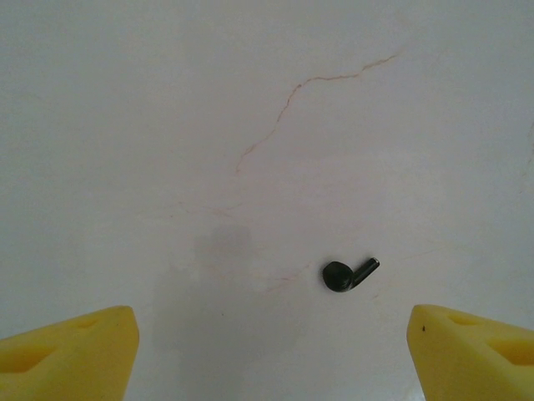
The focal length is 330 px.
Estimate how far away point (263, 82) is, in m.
0.192
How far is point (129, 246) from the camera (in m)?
0.169
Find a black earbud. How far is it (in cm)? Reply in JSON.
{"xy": [340, 279], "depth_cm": 17.5}
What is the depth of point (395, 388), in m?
0.177
